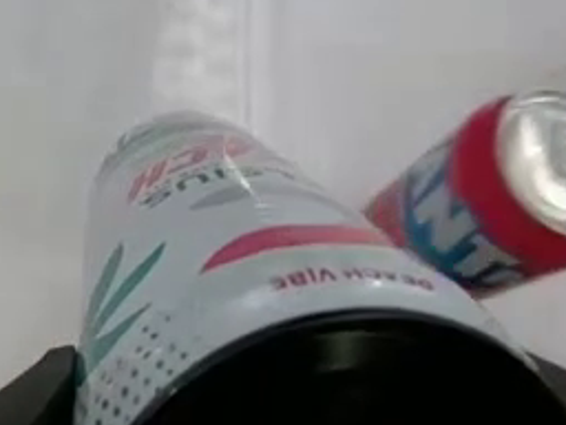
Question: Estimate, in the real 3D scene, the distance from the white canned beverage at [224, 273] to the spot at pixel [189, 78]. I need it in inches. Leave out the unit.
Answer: 11.7

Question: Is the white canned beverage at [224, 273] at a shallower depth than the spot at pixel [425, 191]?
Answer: yep

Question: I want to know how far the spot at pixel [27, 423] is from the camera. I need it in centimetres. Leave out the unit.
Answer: 7.6

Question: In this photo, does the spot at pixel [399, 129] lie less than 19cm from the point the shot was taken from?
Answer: nope

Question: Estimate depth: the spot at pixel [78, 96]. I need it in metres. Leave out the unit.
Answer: 0.344

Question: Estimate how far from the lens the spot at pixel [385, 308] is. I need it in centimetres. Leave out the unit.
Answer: 7.3

